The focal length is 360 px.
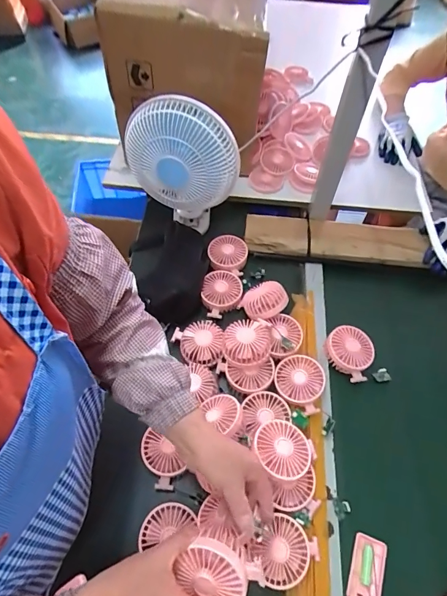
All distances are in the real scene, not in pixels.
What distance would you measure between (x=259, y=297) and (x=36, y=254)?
0.520 meters

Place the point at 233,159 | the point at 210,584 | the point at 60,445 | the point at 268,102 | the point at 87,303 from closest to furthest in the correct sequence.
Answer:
the point at 60,445
the point at 87,303
the point at 210,584
the point at 233,159
the point at 268,102

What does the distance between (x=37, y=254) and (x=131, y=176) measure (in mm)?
770

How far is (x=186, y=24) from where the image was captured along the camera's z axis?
0.657 meters

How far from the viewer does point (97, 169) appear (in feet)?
6.462

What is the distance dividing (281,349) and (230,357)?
0.368 ft

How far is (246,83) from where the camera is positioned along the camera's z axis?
2.496 feet

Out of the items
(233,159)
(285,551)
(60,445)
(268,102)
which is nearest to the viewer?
(60,445)

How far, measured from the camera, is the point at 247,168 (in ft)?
3.189

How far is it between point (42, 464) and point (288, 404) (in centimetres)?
44.3

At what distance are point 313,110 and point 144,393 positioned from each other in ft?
3.327

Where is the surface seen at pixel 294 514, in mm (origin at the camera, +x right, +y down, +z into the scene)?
(109, 333, 563)

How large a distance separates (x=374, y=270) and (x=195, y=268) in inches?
16.14

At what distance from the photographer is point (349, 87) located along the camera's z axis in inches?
25.20

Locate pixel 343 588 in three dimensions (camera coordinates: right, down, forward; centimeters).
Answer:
(17.3, 41.8, 52.8)

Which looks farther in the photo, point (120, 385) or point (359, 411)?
point (359, 411)

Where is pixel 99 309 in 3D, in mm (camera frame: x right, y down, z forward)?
(-127, 12, 371)

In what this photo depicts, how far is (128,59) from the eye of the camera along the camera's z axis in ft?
2.396

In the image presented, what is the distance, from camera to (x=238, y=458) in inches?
16.12

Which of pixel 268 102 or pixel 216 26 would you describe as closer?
pixel 216 26

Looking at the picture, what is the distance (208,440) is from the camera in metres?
0.403

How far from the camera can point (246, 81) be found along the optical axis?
756 mm

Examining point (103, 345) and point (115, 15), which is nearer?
point (103, 345)
